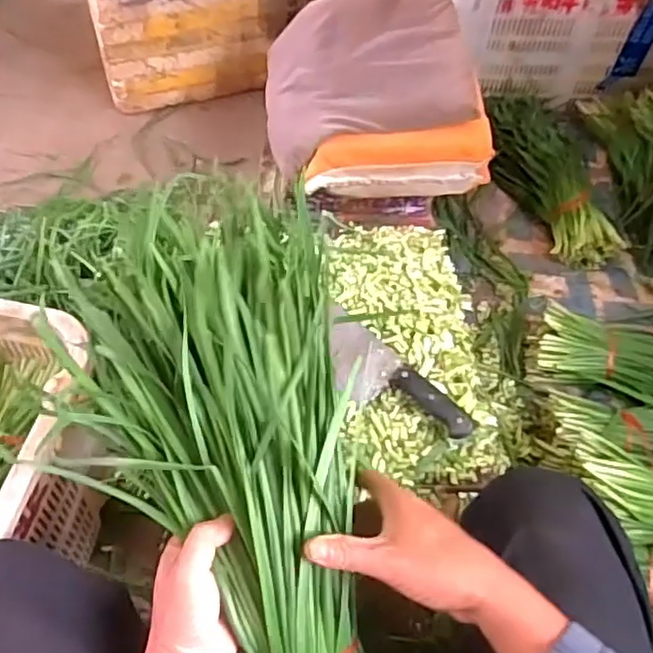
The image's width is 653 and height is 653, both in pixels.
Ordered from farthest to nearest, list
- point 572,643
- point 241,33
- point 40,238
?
point 241,33 → point 40,238 → point 572,643

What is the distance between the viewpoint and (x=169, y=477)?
1.692ft

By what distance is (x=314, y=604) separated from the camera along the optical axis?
492mm

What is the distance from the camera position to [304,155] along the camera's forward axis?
1.130 metres

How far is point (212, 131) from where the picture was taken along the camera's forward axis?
1580mm

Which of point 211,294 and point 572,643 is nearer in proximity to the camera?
point 572,643

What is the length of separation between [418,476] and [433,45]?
2.635ft

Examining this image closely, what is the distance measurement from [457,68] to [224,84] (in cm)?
74.6

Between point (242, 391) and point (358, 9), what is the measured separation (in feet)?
3.331

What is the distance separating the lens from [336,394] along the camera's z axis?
52.5cm

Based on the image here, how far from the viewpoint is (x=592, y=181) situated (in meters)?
1.565

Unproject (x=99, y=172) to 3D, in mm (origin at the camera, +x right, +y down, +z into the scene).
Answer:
(-523, -353, 1454)

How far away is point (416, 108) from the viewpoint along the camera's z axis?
1073 millimetres

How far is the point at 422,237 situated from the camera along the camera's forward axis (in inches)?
38.75

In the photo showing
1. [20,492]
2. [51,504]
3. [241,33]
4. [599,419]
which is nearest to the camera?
[20,492]

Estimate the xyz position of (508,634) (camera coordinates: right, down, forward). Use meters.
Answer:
(0.117, 0.201, 0.432)

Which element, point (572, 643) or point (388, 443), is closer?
point (572, 643)

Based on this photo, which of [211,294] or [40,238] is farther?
[40,238]

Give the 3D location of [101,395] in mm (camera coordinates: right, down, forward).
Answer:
(-188, 58, 528)

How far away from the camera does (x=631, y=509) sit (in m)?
0.871

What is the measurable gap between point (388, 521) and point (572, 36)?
1.311 m

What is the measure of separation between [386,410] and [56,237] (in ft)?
2.355

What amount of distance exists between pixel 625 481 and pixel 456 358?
0.960 ft
